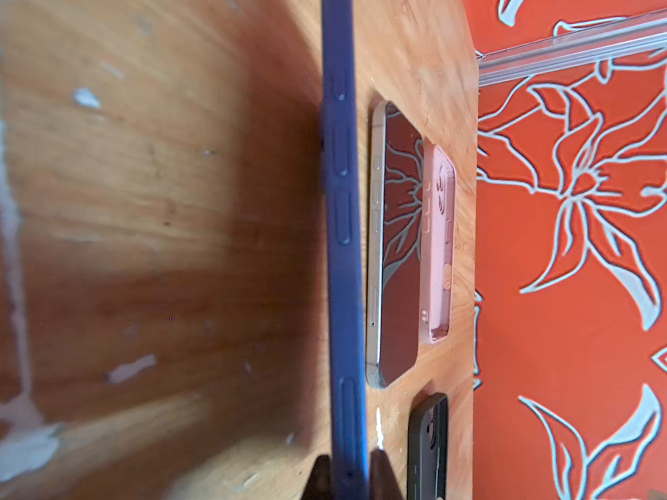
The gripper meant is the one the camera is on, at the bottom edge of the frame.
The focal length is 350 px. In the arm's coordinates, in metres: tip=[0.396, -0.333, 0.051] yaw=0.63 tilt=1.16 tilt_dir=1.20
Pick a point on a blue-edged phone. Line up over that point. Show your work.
Blue-edged phone: at (343, 212)
Spot straight below the gripper: (246, 449)
Gap right in the image ≈ -0.015 m, ignoring height (the point only appears right of the landing spot because of the viewpoint)
Gap up in the image ≈ 0.063 m
Image right, in the arm's axes = (cos(yaw), sin(yaw)) = (cos(0.63), sin(0.63)) = (0.808, 0.589)
Image up, in the arm's axes = (-sin(yaw), cos(yaw)) = (-0.589, 0.808)
Move = gap right * image right + gap up * image up = -0.015 * (0.808, 0.589) + 0.063 * (-0.589, 0.808) = (-0.049, 0.042) m
New position = tip + move = (0.396, -0.333) + (-0.049, 0.042) = (0.347, -0.291) m
Distance to move = sqrt((-0.049)^2 + 0.042^2) = 0.065 m
Lined up before moving (within 0.02 m)? 0.065 >= 0.02, so no
